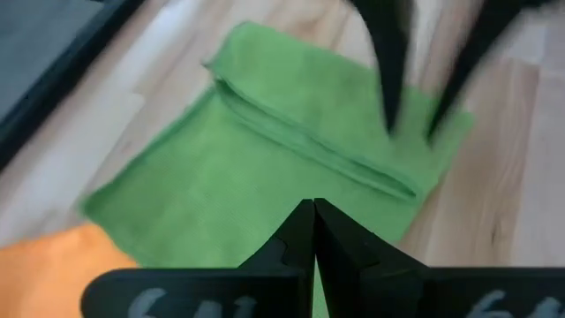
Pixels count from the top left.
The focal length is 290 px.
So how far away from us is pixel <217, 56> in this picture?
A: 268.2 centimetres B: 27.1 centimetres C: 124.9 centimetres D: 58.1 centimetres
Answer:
B
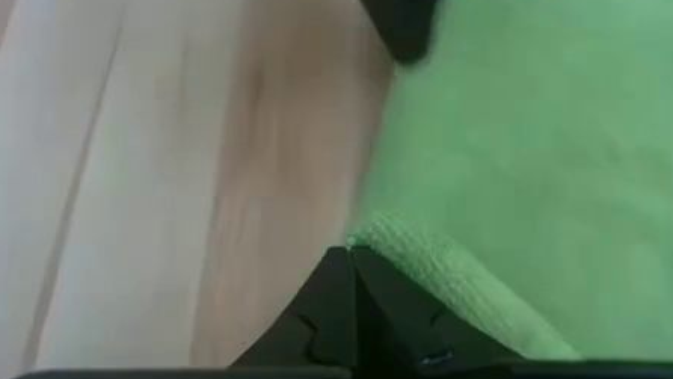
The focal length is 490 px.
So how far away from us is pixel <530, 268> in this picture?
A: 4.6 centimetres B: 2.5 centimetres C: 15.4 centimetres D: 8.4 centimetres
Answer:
C
